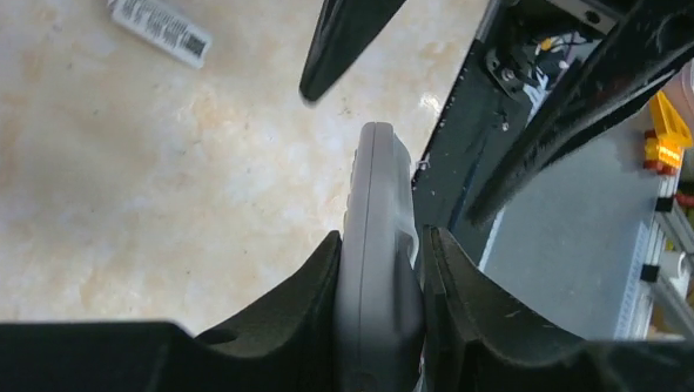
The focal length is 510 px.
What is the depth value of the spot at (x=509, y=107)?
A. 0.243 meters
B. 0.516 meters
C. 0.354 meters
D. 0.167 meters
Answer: B
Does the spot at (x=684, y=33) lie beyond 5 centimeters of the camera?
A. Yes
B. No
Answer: A
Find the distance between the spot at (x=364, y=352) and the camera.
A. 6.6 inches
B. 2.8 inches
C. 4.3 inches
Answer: C
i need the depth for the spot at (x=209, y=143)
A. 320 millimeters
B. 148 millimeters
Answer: A
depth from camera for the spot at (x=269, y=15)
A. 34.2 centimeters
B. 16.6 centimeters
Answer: A
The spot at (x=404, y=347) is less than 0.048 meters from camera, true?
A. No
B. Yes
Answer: A
